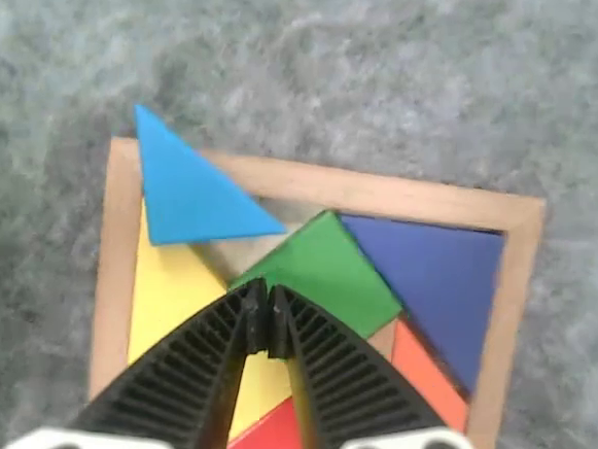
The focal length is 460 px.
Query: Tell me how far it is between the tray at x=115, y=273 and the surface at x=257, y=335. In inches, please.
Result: Roughly 1.7 inches.
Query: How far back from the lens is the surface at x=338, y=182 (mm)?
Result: 132 millimeters.
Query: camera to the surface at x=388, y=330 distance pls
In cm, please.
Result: I'd say 13.5 centimeters.
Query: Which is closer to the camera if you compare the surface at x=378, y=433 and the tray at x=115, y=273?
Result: The surface at x=378, y=433 is closest.
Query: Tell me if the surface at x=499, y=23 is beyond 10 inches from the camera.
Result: no
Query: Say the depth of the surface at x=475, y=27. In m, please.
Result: Around 0.132 meters.
